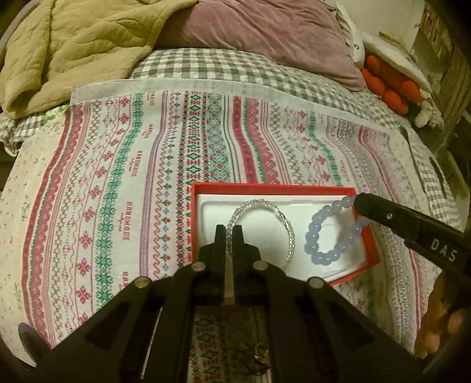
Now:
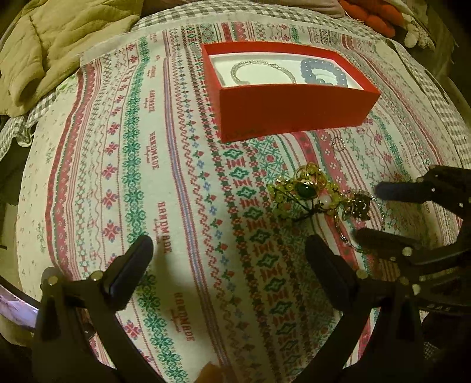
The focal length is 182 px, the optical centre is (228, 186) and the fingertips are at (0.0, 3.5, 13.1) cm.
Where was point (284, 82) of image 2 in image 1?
[279, 245]
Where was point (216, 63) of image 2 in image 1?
[207, 210]
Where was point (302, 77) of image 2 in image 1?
[304, 240]
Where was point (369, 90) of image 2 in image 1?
[371, 257]
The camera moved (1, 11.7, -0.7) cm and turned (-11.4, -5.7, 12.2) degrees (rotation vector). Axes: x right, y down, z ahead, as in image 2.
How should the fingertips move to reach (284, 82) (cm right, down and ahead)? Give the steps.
Match in image 1: (279, 245)
Lens distortion: too large to triangulate
Depth ≈ 14.6 cm
Right of the camera ≈ 5.3 cm
Down from the camera ≈ -9.8 cm
From the fingertips = (right, down, depth) − fingertips = (5.3, -9.8, 14.6) − (0.0, 3.5, 13.1) = (5.3, -13.3, 1.5) cm
Would the fingertips close on that exact spot? no
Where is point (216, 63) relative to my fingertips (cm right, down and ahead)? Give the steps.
Match in image 1: (207, 210)
Lens distortion: too large to triangulate
Depth ≈ 15.5 cm
Right of the camera ≈ -1.2 cm
Down from the camera ≈ -12.5 cm
From the fingertips = (right, down, depth) − fingertips = (-1.2, -12.5, 15.5) − (0.0, 3.5, 13.1) = (-1.2, -16.0, 2.4) cm
Would the fingertips close on that exact spot? no
